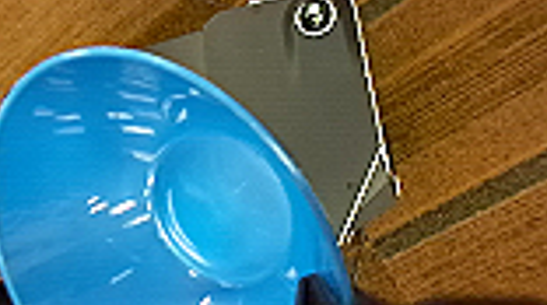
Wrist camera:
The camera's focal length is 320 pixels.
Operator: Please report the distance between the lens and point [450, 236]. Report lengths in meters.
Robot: 0.637 m.
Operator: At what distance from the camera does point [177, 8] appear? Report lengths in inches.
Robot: 31.9 in.
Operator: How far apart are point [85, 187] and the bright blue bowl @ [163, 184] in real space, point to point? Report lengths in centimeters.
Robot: 3.9 cm.
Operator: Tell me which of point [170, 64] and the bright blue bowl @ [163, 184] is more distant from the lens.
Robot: The bright blue bowl @ [163, 184].
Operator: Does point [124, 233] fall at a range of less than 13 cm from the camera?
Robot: No.
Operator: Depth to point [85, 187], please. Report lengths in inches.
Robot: 6.7 in.
